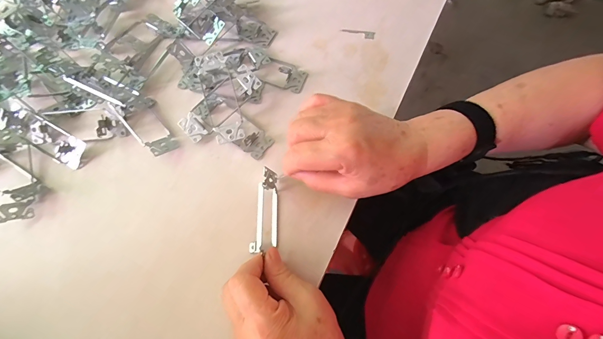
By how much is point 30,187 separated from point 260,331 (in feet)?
0.979

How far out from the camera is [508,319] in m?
0.199

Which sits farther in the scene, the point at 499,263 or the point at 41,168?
the point at 41,168

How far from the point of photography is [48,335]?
0.939 ft

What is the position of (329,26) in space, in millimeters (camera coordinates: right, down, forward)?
(38, -198, 412)

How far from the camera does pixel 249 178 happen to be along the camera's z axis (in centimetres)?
34.5

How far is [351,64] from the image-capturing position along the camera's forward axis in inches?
15.45

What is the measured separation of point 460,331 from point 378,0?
421 mm

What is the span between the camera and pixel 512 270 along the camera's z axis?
0.695ft

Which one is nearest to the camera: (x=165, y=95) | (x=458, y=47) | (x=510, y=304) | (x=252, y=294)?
(x=510, y=304)

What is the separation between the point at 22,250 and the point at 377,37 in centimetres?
48.7

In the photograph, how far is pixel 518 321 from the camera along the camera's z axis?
194 mm

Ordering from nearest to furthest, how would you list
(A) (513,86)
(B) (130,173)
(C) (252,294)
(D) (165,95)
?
1. (C) (252,294)
2. (A) (513,86)
3. (B) (130,173)
4. (D) (165,95)

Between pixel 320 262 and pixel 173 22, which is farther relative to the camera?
pixel 173 22

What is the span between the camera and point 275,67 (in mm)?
386

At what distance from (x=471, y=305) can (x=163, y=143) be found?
33.5cm

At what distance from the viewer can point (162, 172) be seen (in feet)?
1.120

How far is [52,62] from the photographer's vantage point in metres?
0.379

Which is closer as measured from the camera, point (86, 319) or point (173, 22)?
point (86, 319)

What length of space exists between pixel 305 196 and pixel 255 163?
0.232 ft

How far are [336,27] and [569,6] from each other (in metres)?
1.442

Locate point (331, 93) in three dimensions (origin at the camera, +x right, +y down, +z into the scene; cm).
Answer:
(3.9, -9.9, 38.5)

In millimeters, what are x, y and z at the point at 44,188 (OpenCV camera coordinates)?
(-286, 21, 332)
